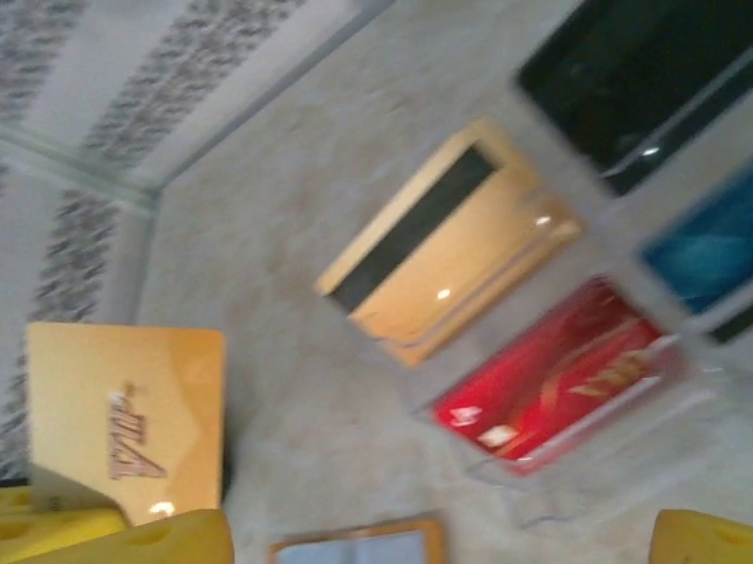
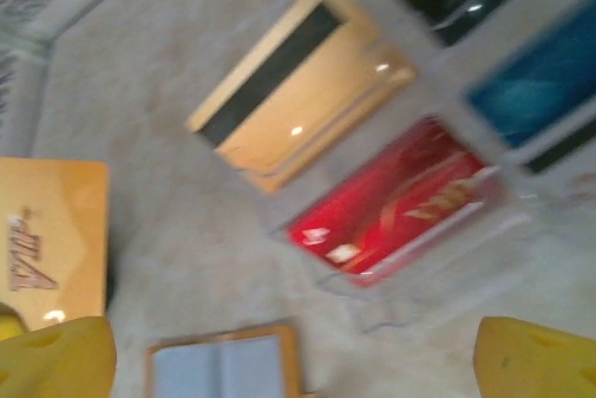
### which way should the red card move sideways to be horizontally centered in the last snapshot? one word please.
Left

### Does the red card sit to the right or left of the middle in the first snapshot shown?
Right

